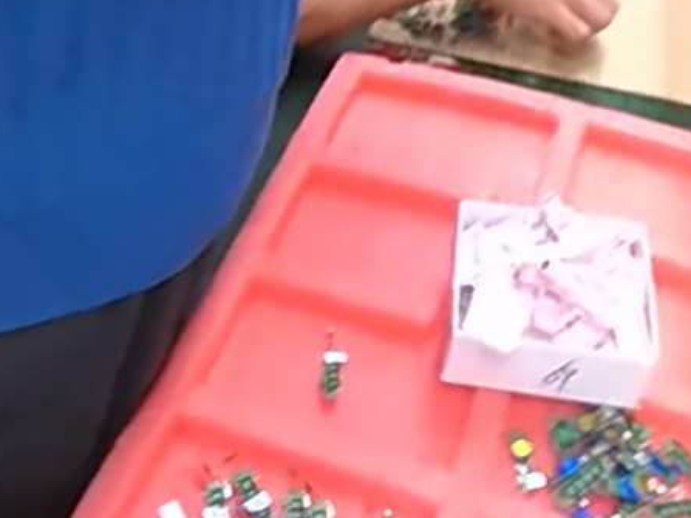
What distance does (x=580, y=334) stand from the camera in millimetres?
544

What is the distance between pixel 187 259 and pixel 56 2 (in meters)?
0.146

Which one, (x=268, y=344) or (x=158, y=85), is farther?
(x=268, y=344)

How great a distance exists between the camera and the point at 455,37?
870 mm

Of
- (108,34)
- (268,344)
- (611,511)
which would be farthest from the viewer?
(268,344)

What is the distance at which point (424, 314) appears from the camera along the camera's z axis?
603 millimetres

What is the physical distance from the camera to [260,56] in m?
0.414

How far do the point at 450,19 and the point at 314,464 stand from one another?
48.6cm

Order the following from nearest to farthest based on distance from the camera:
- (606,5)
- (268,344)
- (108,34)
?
(108,34)
(268,344)
(606,5)

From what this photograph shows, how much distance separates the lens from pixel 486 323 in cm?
53.7

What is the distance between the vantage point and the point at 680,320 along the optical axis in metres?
0.619

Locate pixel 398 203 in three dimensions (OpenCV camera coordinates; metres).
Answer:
(0.035, -0.037, 0.664)

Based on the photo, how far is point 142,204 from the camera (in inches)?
16.42

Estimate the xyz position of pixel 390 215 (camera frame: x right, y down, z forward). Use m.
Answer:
(0.030, -0.029, 0.656)

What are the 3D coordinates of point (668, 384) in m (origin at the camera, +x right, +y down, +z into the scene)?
(0.191, 0.074, 0.588)

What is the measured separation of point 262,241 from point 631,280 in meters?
0.233

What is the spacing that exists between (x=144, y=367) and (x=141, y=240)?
10.9 cm

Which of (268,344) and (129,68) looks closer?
(129,68)

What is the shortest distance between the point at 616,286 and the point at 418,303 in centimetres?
12.1

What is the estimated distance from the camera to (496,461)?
53.7 centimetres

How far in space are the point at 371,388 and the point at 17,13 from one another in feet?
1.025

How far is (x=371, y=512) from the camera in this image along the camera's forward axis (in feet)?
1.724

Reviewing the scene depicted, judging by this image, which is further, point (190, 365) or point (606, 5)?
point (606, 5)
